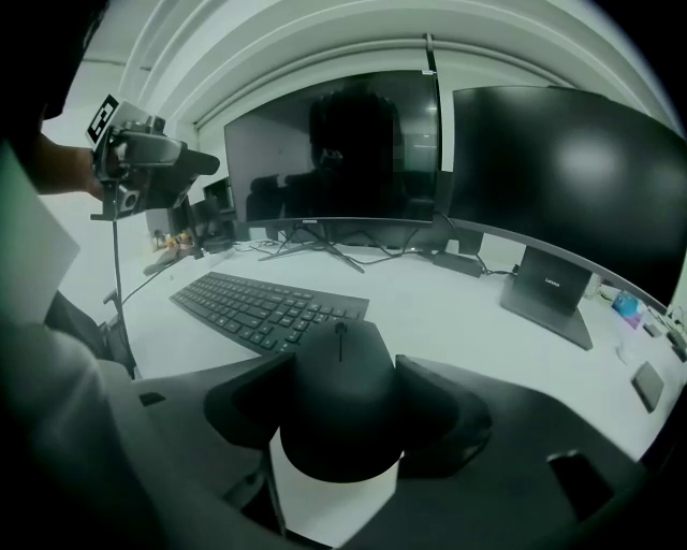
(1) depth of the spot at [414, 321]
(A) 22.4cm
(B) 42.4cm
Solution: (A) 22.4cm
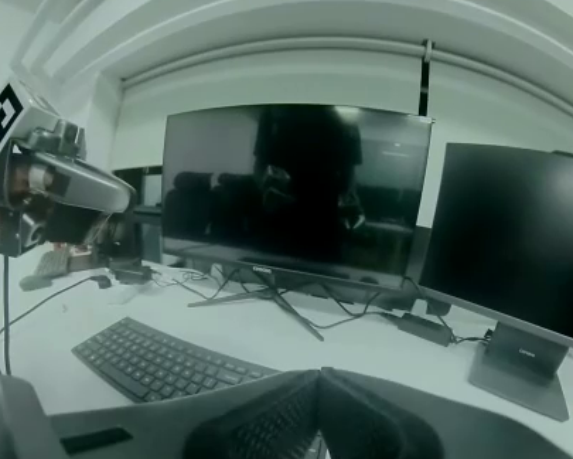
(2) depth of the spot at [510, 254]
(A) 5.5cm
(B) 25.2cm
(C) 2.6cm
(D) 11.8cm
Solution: (B) 25.2cm
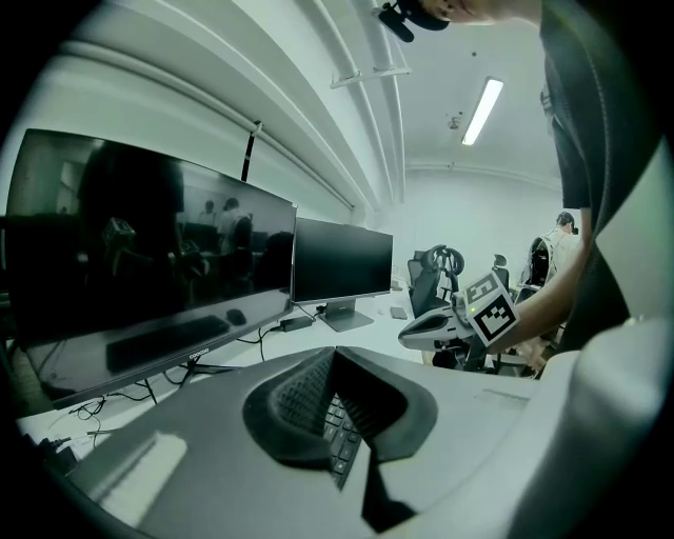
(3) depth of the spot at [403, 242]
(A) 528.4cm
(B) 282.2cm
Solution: (B) 282.2cm
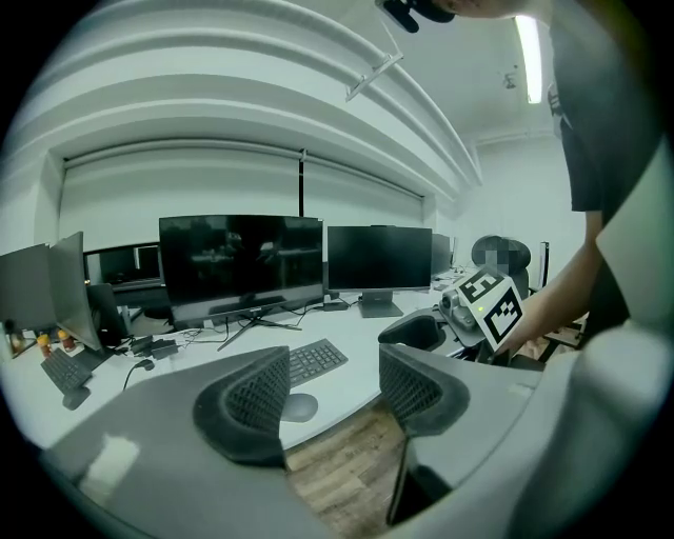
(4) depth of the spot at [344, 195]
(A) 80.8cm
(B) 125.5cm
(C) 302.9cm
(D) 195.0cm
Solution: (B) 125.5cm
